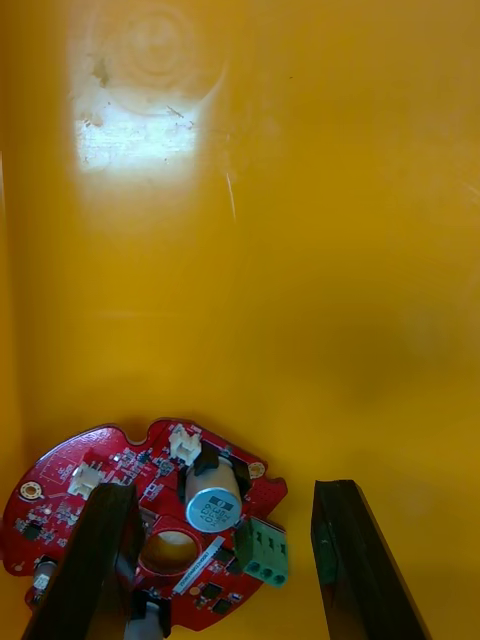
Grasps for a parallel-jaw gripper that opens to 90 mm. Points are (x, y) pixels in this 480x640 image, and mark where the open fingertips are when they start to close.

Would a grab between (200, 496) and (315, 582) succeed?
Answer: No

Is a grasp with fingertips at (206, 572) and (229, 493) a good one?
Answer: No

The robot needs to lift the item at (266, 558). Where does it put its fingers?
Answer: [[245, 578], [280, 503]]

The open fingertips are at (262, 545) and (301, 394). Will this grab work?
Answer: No

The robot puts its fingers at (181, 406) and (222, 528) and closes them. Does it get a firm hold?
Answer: Yes

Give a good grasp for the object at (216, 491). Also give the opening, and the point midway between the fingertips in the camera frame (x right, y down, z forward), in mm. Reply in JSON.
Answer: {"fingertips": [[204, 544], [226, 389]], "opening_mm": 56, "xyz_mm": [-5, 48, 117]}

